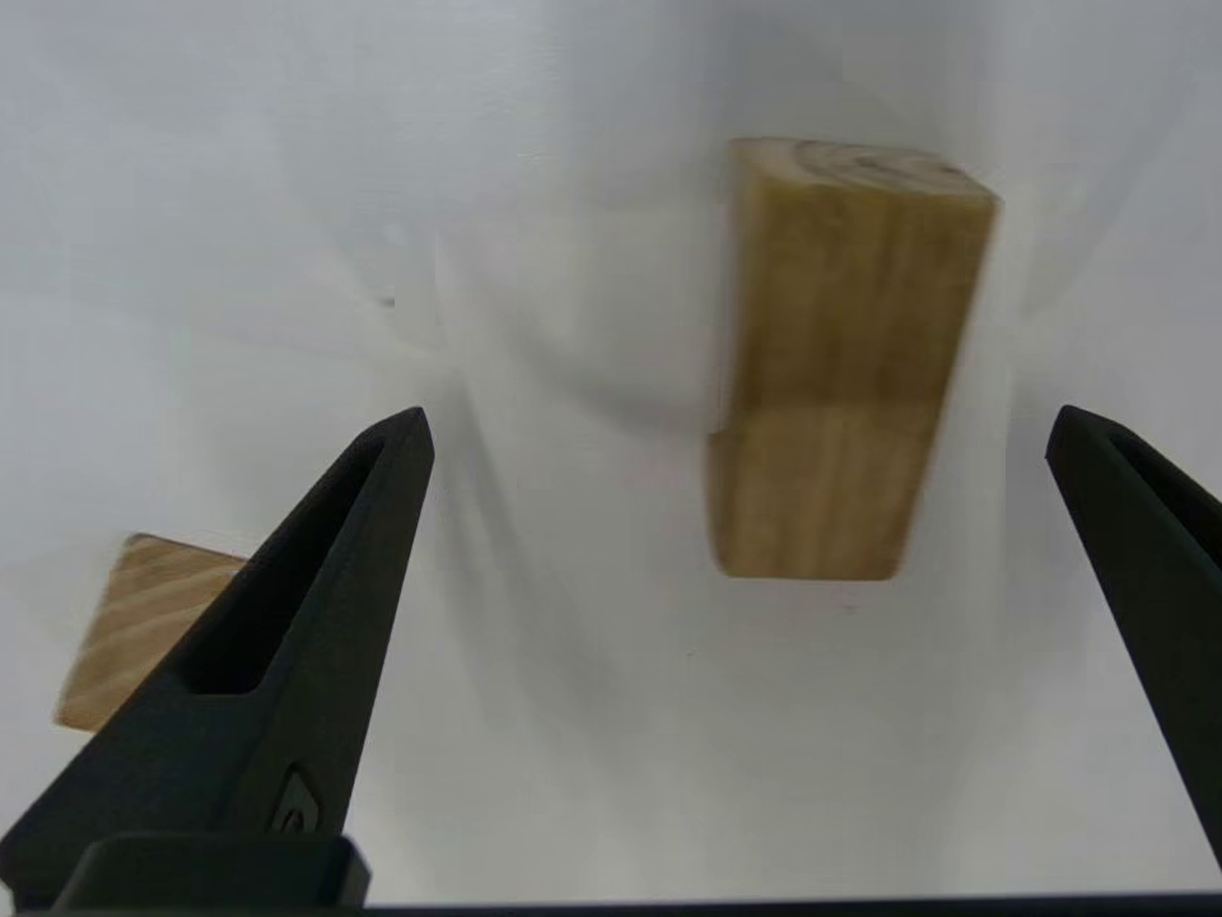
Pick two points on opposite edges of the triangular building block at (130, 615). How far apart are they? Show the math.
Actual size ≈ 3.7 cm
Edges: (57, 699), (192, 546)
Size in the image = √((192 - 57)² + (699 - 546)²) = 204 px
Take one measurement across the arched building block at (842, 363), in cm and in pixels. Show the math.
Actual size ≈ 2.9 cm
Edges: (736, 355), (952, 373)
Size in the image = √((952 - 736)² + (373 - 355)²) = 217 px
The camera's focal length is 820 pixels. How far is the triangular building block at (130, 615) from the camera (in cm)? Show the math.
Distance from the camera = focal length × actual size / size in the image = 820 × 3.7 / 204 = 14.9 cm
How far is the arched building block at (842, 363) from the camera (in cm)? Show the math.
Distance from the camera = focal length × actual size / size in the image = 820 × 2.9 / 217 = 11.0 cm
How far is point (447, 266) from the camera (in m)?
0.131
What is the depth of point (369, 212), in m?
0.126
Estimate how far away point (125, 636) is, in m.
0.156
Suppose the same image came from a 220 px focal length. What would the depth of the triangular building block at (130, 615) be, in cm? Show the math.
Distance from the camera = focal length × actual size / size in the image = 220 × 3.7 / 204 = 4.0 cm
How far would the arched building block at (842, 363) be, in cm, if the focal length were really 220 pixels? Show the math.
Distance from the camera = focal length × actual size / size in the image = 220 × 2.9 / 217 = 2.9 cm
